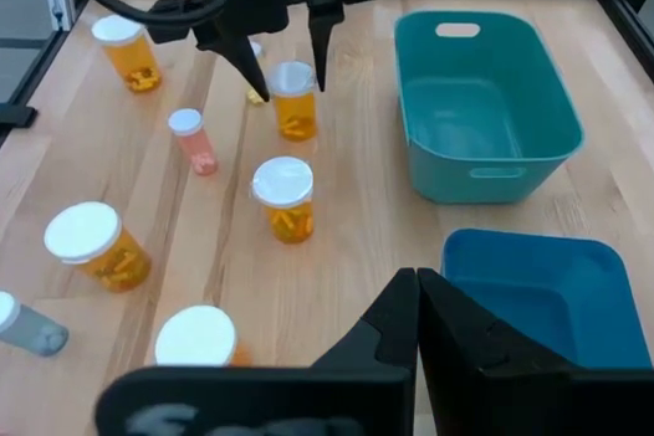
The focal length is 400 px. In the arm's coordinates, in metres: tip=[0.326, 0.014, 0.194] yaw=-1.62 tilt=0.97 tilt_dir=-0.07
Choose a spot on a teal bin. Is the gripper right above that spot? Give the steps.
Teal bin: at (490, 118)
Spot straight below the gripper: (381, 409)
Offset right in the picture ≈ 0.122 m
Offset up in the picture ≈ 0.289 m
Picture right, in the arm's axes = (cos(yaw), sin(yaw)) = (cos(-1.62), sin(-1.62)) = (-0.049, -0.999)
Picture up, in the arm's axes = (-sin(yaw), cos(yaw)) = (0.999, -0.049)
Move = offset right × picture right + offset up × picture up = 0.122 × (-0.049, -0.999) + 0.289 × (0.999, -0.049) = (0.283, -0.136) m
New position = tip + move = (0.326, 0.014) + (0.283, -0.136) = (0.609, -0.122) m
Distance to move = √(0.283² + (-0.136)²) = 0.314 m
Lined up (within 0.02 m)? 0.314 ≥ 0.02, so no
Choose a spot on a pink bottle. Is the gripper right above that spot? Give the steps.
Pink bottle: at (187, 123)
Spot straight below the gripper: (381, 409)
Offset right in the picture ≈ -0.163 m
Offset up in the picture ≈ 0.203 m
Picture right, in the arm's axes = (cos(yaw), sin(yaw)) = (cos(-1.62), sin(-1.62)) = (-0.049, -0.999)
Picture up, in the arm's axes = (-sin(yaw), cos(yaw)) = (0.999, -0.049)
Move = offset right × picture right + offset up × picture up = -0.163 × (-0.049, -0.999) + 0.203 × (0.999, -0.049) = (0.211, 0.153) m
New position = tip + move = (0.326, 0.014) + (0.211, 0.153) = (0.537, 0.167) m
Distance to move = √(0.211² + 0.153²) = 0.261 m
Lined up (within 0.02 m)? 0.261 ≥ 0.02, so no
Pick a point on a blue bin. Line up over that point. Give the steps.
Blue bin: at (548, 281)
Spot straight below the gripper: (381, 409)
Offset right in the picture ≈ 0.137 m
Offset up in the picture ≈ 0.094 m
Picture right, in the arm's axes = (cos(yaw), sin(yaw)) = (cos(-1.62), sin(-1.62)) = (-0.049, -0.999)
Picture up, in the arm's axes = (-sin(yaw), cos(yaw)) = (0.999, -0.049)
Move = offset right × picture right + offset up × picture up = 0.137 × (-0.049, -0.999) + 0.094 × (0.999, -0.049) = (0.087, -0.141) m
New position = tip + move = (0.326, 0.014) + (0.087, -0.141) = (0.413, -0.127) m
Distance to move = √(0.087² + (-0.141)²) = 0.166 m
Lined up before moving (within 0.02 m)? 0.166 ≥ 0.02, so no
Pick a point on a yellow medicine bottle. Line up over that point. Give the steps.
Yellow medicine bottle: at (119, 34)
Spot straight below the gripper: (381, 409)
Offset right in the picture ≈ -0.257 m
Offset up in the picture ≈ 0.320 m
Picture right, in the arm's axes = (cos(yaw), sin(yaw)) = (cos(-1.62), sin(-1.62)) = (-0.049, -0.999)
Picture up, in the arm's axes = (-sin(yaw), cos(yaw)) = (0.999, -0.049)
Move = offset right × picture right + offset up × picture up = -0.257 × (-0.049, -0.999) + 0.320 × (0.999, -0.049) = (0.332, 0.241) m
New position = tip + move = (0.326, 0.014) + (0.332, 0.241) = (0.658, 0.255) m
Distance to move = √(0.332² + 0.241²) = 0.410 m
Lined up before moving (within 0.02 m)? 0.410 ≥ 0.02, so no
